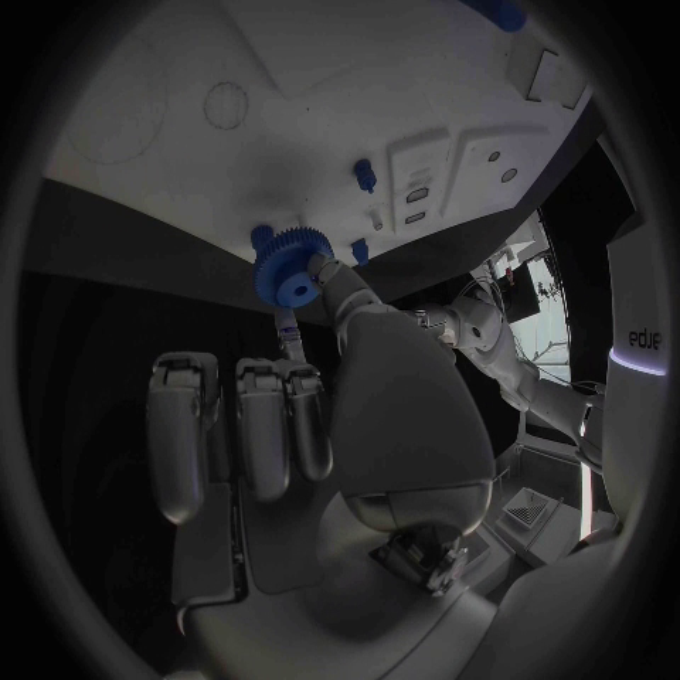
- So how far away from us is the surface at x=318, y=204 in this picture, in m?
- 0.154 meters.
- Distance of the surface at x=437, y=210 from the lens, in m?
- 0.195 meters.
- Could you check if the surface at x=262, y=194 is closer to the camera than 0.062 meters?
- No.
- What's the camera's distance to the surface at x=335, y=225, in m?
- 0.190 meters.
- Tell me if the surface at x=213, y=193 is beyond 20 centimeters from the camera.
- No.
